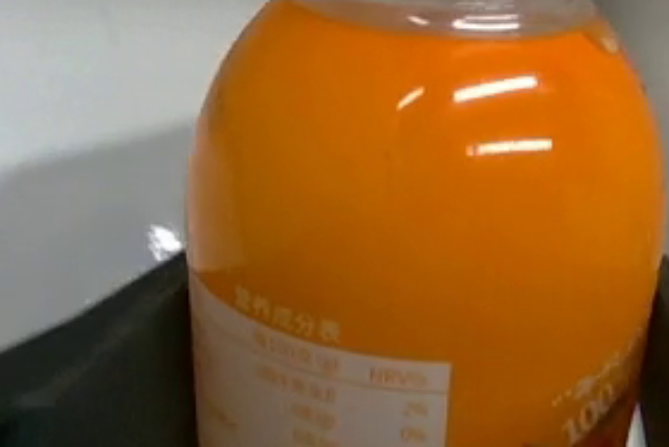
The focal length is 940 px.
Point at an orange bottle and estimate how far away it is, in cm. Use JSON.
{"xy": [424, 178], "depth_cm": 9.5}
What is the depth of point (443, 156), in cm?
9.6
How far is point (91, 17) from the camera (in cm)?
58.6
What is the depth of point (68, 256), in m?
0.529
